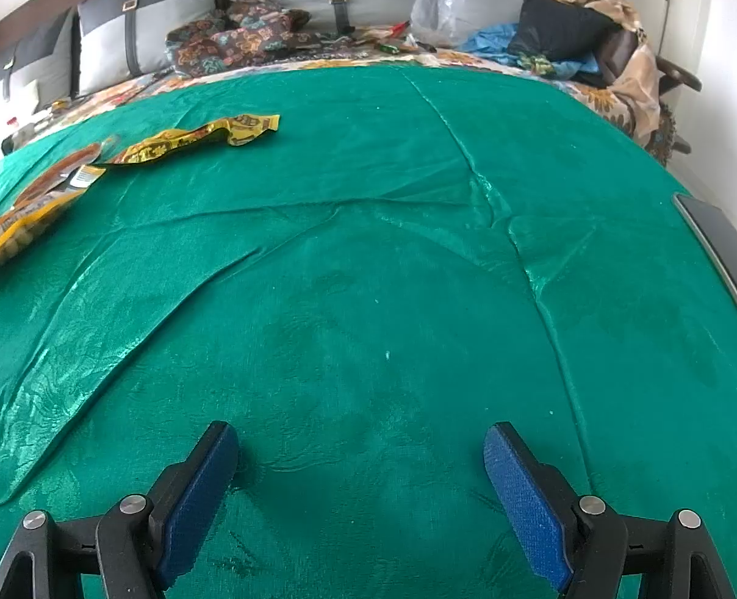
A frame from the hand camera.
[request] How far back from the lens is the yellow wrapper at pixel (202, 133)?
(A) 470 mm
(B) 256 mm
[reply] (B) 256 mm
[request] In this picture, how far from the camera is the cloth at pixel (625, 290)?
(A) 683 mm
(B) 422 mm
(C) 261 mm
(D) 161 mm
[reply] (D) 161 mm
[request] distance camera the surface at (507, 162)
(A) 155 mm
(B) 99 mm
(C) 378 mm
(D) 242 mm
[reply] (D) 242 mm
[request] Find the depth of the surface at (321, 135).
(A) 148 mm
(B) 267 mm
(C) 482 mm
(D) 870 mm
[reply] (B) 267 mm
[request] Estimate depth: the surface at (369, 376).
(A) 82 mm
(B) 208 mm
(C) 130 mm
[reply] (C) 130 mm
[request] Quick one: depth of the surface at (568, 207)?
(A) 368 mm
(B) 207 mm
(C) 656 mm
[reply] (B) 207 mm
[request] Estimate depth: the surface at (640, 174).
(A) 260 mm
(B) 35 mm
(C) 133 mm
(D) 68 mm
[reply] (A) 260 mm
